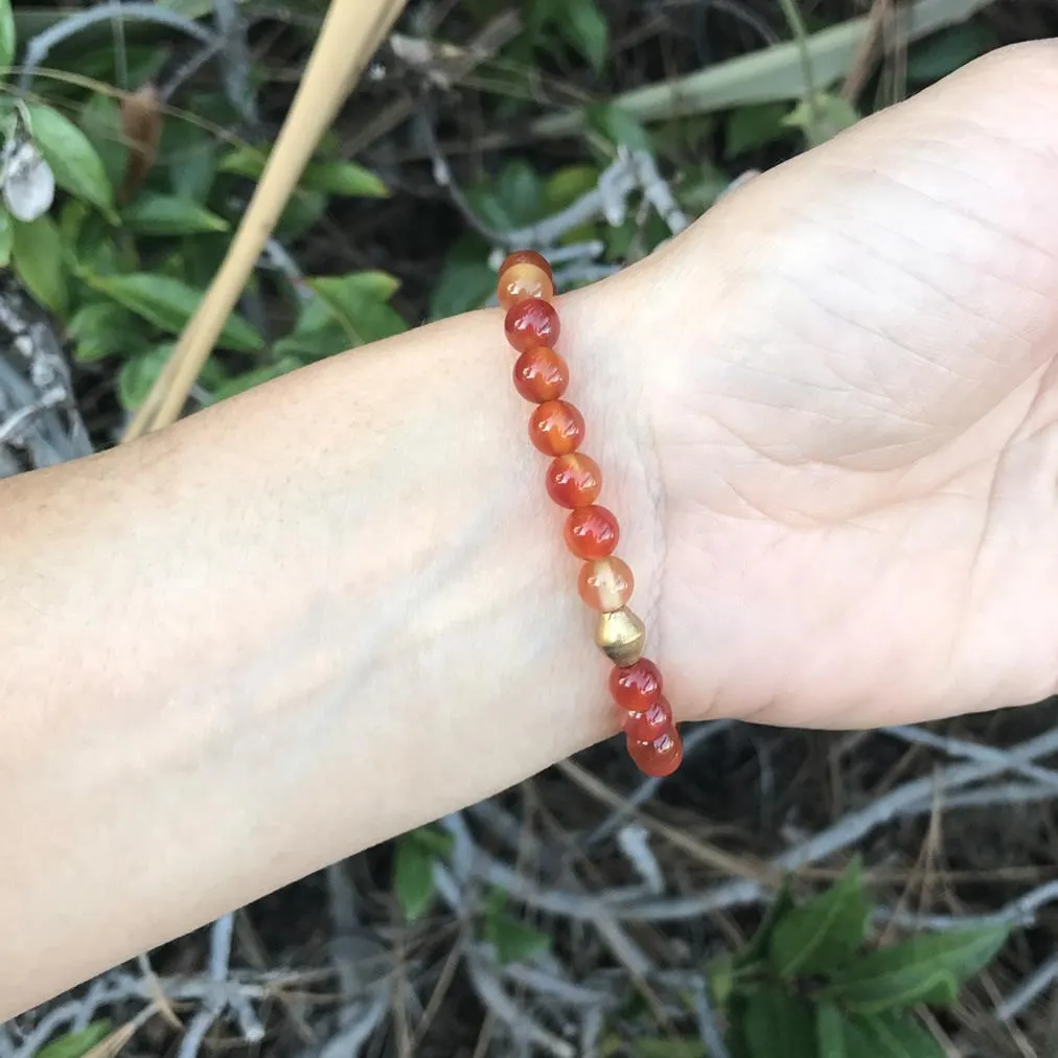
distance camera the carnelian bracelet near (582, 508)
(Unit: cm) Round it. 24cm.
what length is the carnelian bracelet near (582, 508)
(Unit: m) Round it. 0.07m.
